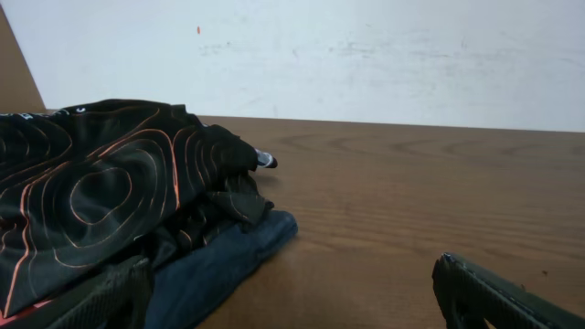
Which is nearer to us in this shot, the point at x=218, y=138 or the point at x=360, y=125? Answer in JSON.
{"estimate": "point at x=218, y=138"}
In terms of depth, which comes first from the camera: the point at x=335, y=37 or the point at x=447, y=240? Answer in JSON.
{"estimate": "point at x=447, y=240"}
camera to the point at x=277, y=110 distance pls
Measure in inches. A rough figure will do. Answer in JSON.
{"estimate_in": 24}
Which object, the point at x=20, y=303 or the point at x=168, y=177, has more distance to the camera? Answer in JSON.
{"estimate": "point at x=168, y=177"}
Roughly how far is the point at x=168, y=177 from the point at x=218, y=138 in the actual scene, in inches? A rough figure will do. Answer in JSON.
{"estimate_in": 3}
